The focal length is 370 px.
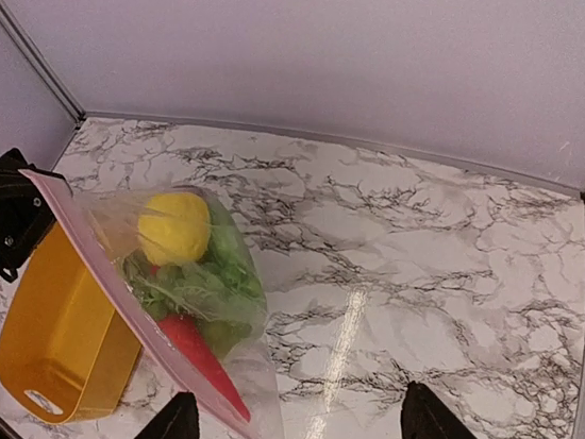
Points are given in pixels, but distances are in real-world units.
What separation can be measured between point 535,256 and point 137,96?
83.1 centimetres

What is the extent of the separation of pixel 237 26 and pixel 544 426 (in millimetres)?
737

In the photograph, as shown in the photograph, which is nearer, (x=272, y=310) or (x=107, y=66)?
(x=272, y=310)

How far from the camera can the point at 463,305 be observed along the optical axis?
1.553ft

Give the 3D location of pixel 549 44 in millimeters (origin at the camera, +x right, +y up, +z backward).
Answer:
(326, 224, -350)

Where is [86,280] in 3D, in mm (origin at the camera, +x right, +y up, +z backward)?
(-352, -103, -555)

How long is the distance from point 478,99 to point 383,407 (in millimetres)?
455

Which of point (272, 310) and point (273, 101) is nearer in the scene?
point (272, 310)

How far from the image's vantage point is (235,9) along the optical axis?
47.5cm

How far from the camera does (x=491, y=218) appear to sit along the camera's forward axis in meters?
0.528

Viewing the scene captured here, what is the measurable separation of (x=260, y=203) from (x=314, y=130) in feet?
0.580

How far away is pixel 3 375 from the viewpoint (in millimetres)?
405

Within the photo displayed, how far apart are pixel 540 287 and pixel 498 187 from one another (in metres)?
0.182

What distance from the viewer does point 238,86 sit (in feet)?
2.047

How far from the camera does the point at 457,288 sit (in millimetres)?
487

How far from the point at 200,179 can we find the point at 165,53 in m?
0.244

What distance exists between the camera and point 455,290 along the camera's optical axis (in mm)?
486

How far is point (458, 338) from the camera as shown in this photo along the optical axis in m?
0.453

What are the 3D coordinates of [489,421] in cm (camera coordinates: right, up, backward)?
(26.5, -27.0, -39.1)

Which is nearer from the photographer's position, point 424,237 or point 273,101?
point 424,237

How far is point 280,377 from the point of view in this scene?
46.7cm
